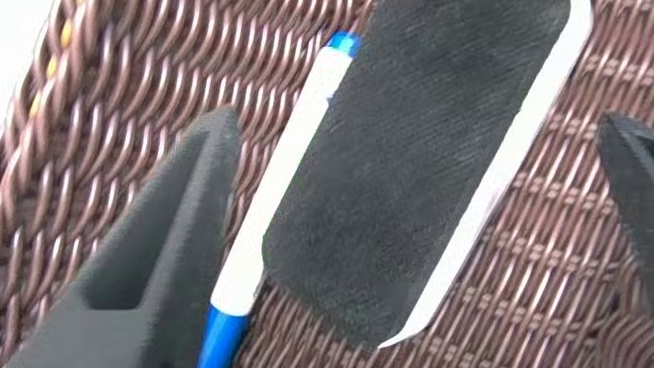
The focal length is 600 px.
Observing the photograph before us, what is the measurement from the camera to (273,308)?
23.3 cm

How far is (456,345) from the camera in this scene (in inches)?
7.97

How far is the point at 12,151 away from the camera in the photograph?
0.16 meters

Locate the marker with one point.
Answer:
[284, 178]

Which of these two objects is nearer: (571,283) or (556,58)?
(556,58)

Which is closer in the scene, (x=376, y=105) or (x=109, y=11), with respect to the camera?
(x=109, y=11)

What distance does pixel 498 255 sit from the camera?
0.647 ft

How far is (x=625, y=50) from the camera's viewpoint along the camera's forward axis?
18.1cm

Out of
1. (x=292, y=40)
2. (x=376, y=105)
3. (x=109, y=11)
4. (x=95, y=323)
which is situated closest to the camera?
(x=95, y=323)

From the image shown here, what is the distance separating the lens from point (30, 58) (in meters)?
0.16

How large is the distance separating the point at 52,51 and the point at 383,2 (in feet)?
0.31

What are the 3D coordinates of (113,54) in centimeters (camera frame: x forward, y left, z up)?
(16.3, 5.7, 3.5)

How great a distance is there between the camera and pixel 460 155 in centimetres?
16.9

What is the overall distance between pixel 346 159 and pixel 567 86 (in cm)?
7.7

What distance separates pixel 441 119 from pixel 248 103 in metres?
0.07

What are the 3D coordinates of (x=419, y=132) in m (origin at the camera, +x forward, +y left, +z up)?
(0.173, -0.028, 0.015)

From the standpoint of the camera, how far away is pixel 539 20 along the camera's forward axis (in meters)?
0.16

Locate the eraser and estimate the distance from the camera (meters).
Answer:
[423,132], 0.173 meters

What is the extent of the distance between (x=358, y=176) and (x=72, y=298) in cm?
11.0
